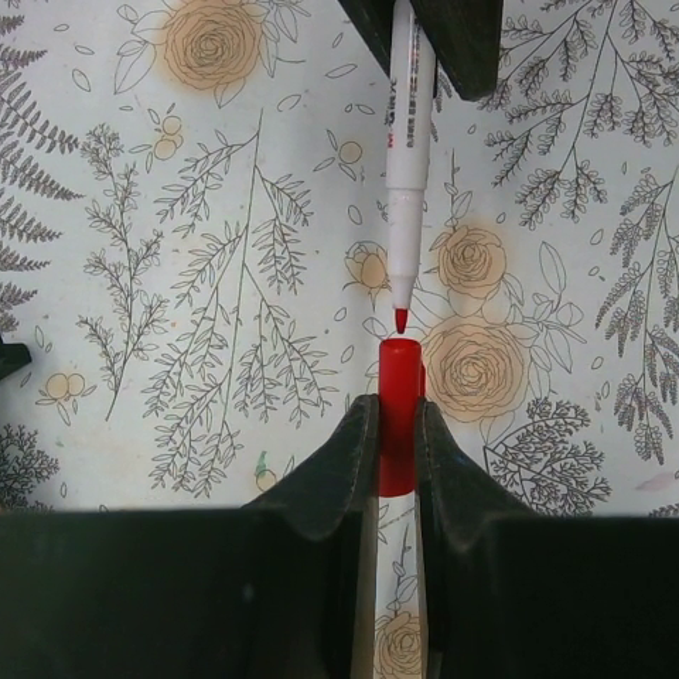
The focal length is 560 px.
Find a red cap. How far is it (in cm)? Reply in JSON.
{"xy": [401, 389], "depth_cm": 13.9}
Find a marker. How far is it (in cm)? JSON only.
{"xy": [412, 60], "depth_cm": 12.3}
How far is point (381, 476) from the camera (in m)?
0.144
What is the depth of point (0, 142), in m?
0.232
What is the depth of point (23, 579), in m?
0.031
